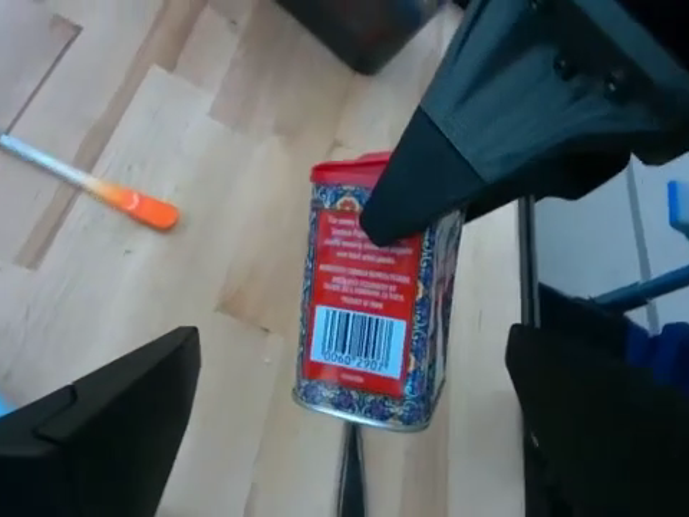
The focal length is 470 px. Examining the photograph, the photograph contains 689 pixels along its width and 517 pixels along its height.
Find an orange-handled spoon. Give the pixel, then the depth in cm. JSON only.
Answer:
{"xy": [9, 144], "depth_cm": 22.4}

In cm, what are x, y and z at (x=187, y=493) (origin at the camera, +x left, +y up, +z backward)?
(7.4, -11.0, -21.1)

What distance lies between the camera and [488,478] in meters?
0.301

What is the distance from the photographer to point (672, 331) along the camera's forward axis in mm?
699

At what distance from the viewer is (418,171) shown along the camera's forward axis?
0.415 ft

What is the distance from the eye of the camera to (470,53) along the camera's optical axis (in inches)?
4.55

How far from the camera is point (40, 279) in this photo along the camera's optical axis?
0.212m

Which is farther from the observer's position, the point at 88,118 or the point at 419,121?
the point at 88,118

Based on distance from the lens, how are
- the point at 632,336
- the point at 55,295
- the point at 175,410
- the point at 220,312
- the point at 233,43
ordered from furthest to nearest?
the point at 632,336, the point at 233,43, the point at 220,312, the point at 55,295, the point at 175,410

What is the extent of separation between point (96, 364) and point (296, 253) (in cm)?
13.0

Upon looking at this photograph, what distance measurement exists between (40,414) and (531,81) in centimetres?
12.1

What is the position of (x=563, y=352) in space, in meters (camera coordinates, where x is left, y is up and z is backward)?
(-0.041, -0.018, -0.091)

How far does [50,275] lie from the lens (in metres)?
0.215

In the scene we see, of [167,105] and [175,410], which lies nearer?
[175,410]

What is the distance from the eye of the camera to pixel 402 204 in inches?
5.11

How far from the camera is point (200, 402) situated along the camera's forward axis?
0.229 metres

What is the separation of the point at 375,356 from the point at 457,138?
0.069 m

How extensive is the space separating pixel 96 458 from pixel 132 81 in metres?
0.272
